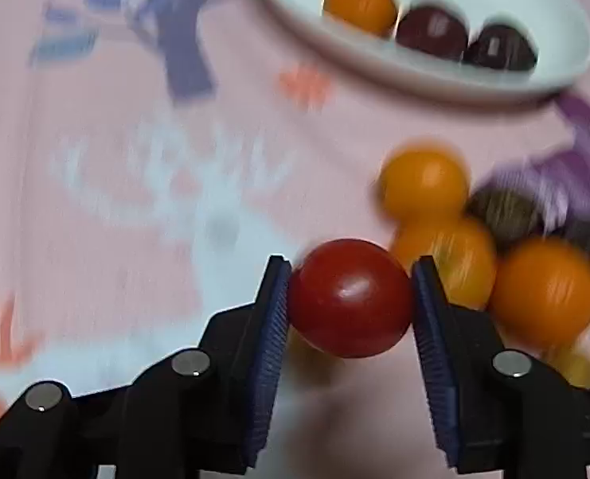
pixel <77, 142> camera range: 21.0 cm.
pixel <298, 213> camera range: 20.9 cm.
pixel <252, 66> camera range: 25.1 cm.
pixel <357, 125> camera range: 24.0 cm.
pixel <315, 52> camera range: 26.6 cm.
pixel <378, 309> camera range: 11.2 cm.
